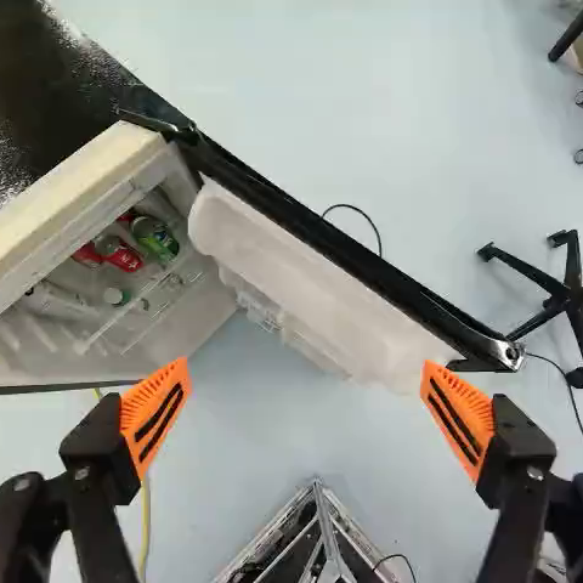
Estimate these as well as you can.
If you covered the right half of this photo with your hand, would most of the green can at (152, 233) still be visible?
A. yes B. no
A
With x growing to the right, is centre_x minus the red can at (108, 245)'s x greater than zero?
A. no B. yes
B
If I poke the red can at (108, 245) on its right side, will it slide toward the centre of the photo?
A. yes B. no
B
